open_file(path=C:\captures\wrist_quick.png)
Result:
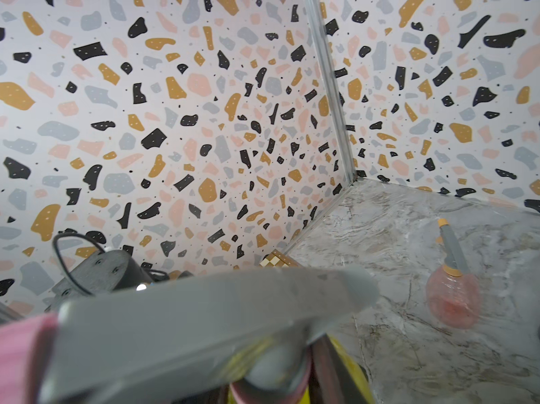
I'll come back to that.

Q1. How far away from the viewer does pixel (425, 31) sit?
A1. 53.3 cm.

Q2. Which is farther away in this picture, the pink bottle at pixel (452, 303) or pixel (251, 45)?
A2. Pixel (251, 45).

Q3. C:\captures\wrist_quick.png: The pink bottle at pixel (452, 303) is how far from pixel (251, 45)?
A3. 73.4 cm.

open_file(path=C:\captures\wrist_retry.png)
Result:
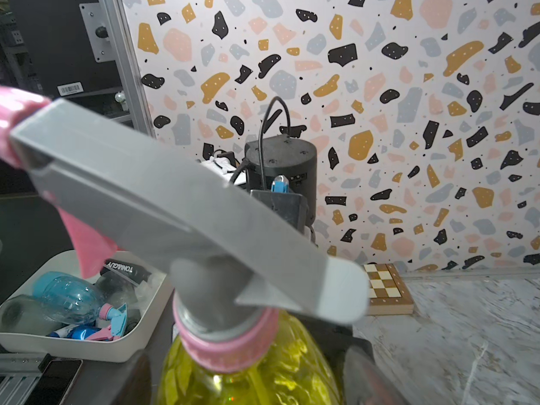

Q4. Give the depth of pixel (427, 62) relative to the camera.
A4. 60.1 cm.

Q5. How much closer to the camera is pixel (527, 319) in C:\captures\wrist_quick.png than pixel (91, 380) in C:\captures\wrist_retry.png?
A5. 12.7 cm.

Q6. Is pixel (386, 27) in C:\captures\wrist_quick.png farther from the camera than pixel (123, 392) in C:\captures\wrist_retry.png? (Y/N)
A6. Y.

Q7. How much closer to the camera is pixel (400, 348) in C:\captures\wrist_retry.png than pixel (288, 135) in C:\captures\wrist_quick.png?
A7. 18.3 cm.

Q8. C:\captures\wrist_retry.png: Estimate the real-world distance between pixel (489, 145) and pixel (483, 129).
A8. 4.1 cm.

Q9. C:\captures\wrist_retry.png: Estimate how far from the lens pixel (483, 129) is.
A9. 65.8 cm.

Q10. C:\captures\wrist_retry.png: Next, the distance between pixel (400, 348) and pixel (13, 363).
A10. 78.2 cm.

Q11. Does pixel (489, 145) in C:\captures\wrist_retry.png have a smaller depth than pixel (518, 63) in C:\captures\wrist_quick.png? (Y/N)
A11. N.

